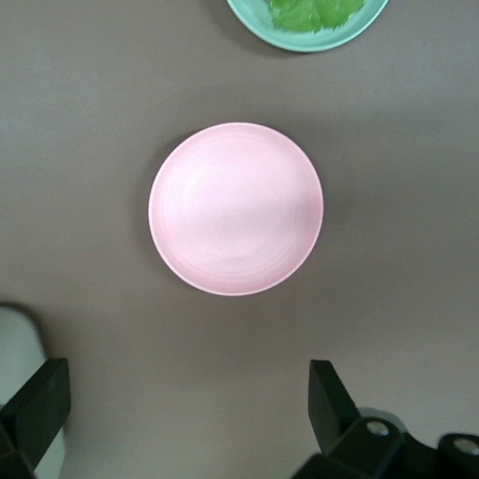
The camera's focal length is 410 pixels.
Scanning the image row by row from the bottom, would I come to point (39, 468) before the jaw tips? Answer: Yes.
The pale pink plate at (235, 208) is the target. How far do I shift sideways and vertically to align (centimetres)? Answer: Roughly 3.5 centimeters to the right and 6.1 centimeters up.
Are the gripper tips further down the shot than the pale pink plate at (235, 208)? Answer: Yes.
